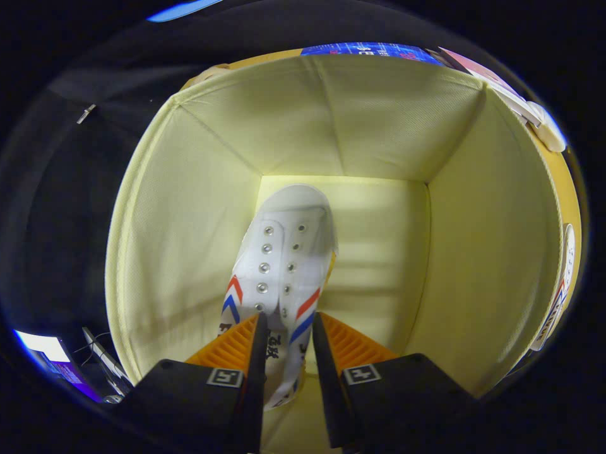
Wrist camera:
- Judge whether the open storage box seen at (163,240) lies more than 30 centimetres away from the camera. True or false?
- False
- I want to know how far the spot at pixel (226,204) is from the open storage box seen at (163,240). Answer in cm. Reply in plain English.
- Around 8.6 centimetres.
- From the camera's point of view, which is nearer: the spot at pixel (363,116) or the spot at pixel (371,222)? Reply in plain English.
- The nearer one is the spot at pixel (363,116).
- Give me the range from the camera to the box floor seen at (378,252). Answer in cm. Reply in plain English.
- Looks like 20.9 centimetres.
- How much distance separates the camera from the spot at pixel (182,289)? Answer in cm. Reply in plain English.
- Approximately 14.7 centimetres.
